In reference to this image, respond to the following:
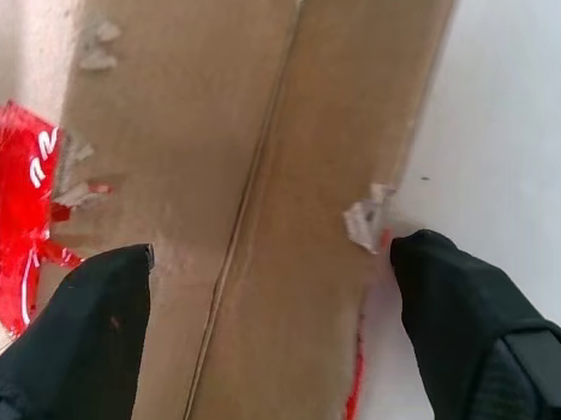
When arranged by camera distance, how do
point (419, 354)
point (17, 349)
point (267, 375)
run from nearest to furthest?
point (17, 349) → point (419, 354) → point (267, 375)

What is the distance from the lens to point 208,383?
0.141 meters

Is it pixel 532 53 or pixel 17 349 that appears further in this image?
pixel 532 53

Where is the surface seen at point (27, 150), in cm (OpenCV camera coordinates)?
(-5.5, -1.3, 9.8)

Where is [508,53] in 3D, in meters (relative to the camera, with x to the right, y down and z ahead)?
(0.046, -0.032, 0.097)

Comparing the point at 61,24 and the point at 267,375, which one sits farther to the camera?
the point at 267,375

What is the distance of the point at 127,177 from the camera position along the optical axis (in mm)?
104

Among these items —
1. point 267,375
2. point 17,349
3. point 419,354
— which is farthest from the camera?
point 267,375

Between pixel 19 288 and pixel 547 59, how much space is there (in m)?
0.119

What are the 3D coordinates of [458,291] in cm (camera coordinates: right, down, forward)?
(2.8, 1.3, 7.6)

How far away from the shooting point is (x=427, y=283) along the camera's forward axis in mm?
88

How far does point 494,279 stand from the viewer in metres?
0.076

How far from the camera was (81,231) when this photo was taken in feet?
0.329

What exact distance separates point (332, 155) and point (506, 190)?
38 mm

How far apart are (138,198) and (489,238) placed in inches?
2.99

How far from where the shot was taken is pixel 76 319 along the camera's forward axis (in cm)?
6.3

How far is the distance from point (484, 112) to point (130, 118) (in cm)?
7.4

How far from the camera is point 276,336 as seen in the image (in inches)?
4.77

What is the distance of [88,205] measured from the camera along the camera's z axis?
100 millimetres

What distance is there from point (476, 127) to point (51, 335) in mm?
87

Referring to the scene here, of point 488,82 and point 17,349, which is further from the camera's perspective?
point 488,82

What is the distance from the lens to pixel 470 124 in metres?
0.099
